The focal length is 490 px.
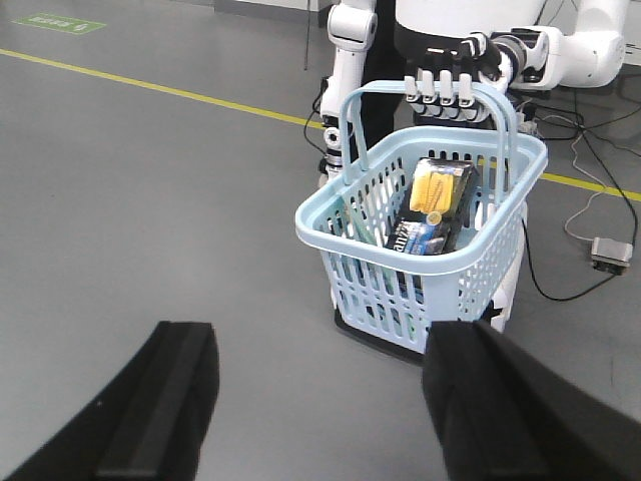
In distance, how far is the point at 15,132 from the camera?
240.3cm

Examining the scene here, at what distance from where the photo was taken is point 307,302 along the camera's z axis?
1497 mm

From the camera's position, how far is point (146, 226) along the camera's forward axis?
1800mm

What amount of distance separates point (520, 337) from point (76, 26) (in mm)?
3896

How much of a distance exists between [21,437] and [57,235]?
0.789 metres

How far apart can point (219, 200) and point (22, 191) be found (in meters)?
0.795

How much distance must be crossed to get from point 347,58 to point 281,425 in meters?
0.861

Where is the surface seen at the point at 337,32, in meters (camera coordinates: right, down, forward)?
(0.036, -0.412, 1.072)

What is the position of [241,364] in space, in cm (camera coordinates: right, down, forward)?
(-20.9, 37.6, 131.9)

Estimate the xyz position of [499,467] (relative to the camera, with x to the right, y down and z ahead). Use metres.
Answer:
(0.030, 0.042, 0.085)

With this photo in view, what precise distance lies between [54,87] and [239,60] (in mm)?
1101

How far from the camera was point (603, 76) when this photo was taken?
835 mm

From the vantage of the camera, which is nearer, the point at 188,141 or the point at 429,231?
the point at 429,231

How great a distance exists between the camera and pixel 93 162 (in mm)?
2165

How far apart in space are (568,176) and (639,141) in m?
0.535

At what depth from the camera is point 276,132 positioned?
2393 millimetres

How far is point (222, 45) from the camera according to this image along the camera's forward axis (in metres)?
3.471

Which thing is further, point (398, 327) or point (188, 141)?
point (188, 141)

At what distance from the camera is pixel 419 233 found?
2.350 ft

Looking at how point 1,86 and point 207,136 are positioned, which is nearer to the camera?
point 207,136

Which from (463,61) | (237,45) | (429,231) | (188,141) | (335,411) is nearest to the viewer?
(463,61)

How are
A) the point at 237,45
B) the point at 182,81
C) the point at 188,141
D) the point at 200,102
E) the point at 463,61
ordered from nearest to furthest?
the point at 463,61 → the point at 188,141 → the point at 200,102 → the point at 182,81 → the point at 237,45

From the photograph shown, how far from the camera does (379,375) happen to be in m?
1.285
